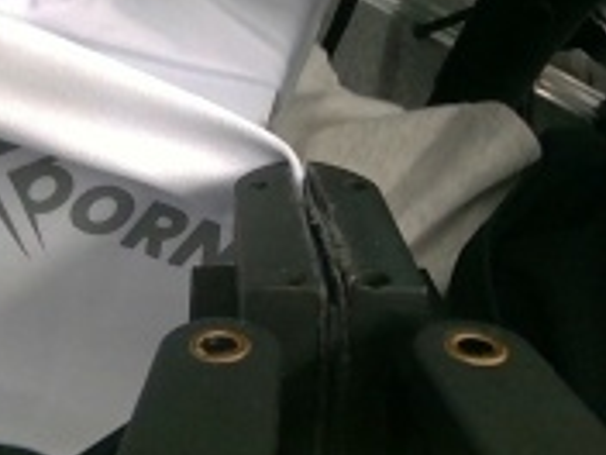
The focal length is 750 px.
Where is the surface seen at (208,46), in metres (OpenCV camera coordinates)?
(-0.033, -0.062, 0.252)

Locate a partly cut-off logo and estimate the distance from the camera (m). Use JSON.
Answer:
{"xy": [22, 187], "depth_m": 0.164}

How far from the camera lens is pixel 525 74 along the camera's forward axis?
54.7 centimetres

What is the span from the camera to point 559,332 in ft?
0.846

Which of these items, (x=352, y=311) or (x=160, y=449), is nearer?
(x=160, y=449)

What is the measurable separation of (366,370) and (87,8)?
0.625 ft

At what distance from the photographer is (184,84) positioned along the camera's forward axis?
242 millimetres

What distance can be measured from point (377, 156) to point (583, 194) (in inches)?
3.64

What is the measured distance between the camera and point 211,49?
0.252 meters

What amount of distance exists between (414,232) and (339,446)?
0.870 ft

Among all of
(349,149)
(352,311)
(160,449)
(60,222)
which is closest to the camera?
(160,449)

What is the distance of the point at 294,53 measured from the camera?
10.70 inches

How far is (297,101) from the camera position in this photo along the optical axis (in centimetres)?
37.9

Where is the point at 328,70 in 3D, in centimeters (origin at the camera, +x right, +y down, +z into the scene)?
(1.3, -8.5, 40.3)

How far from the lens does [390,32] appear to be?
143.9 cm

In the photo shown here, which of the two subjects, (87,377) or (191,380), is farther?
(87,377)

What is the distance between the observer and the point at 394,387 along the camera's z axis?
0.274ft

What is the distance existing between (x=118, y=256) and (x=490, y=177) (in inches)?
8.71
